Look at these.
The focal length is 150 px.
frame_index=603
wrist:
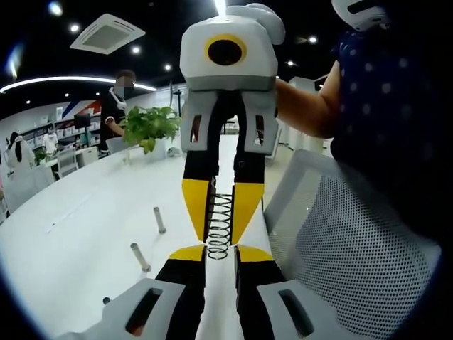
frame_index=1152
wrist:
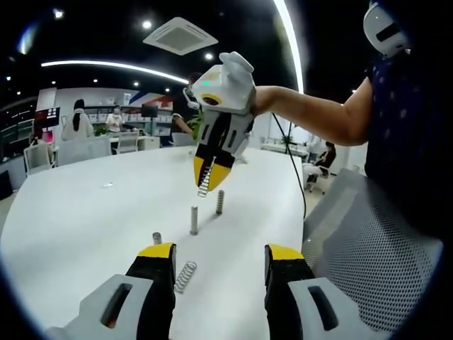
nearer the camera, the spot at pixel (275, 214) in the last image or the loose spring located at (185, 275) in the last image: The loose spring located at (185, 275) in the last image.
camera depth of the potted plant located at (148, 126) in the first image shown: 68 cm.
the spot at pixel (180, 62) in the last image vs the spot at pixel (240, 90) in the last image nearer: The spot at pixel (240, 90) in the last image.
